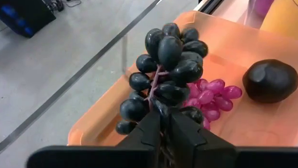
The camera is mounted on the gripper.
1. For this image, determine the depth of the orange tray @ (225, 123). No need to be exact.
21 centimetres
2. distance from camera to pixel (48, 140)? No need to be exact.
122 centimetres
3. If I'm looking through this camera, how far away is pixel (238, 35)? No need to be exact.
22 centimetres
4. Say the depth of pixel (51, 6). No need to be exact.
219 centimetres
